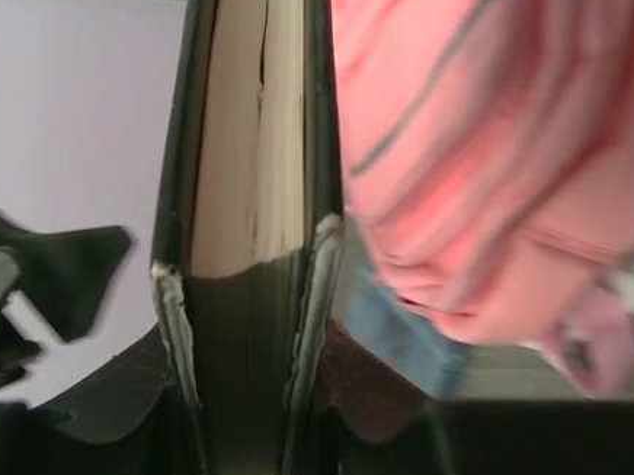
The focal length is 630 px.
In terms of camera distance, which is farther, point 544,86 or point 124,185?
point 124,185

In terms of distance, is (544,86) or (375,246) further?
(375,246)

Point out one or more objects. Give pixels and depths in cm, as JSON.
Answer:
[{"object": "bag", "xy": [524, 116], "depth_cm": 30.1}]

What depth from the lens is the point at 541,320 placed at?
32.7 centimetres

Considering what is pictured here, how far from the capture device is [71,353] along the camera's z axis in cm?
74.4

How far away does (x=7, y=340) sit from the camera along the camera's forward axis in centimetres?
30.3

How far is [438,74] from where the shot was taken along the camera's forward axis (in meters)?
0.361

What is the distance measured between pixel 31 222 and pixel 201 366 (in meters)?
0.746

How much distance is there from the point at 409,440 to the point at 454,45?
1.089 ft

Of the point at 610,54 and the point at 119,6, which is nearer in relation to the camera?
the point at 610,54

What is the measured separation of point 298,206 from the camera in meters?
0.075

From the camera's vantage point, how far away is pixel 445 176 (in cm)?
35.4

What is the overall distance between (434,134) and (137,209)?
20.92 inches

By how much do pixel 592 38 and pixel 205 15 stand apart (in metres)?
0.244

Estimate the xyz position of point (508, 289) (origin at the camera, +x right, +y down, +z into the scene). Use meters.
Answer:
(0.095, 0.026, 0.324)

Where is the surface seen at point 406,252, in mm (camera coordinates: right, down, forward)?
(56, 9, 410)

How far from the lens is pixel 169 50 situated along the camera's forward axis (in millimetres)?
828

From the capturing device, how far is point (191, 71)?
80mm
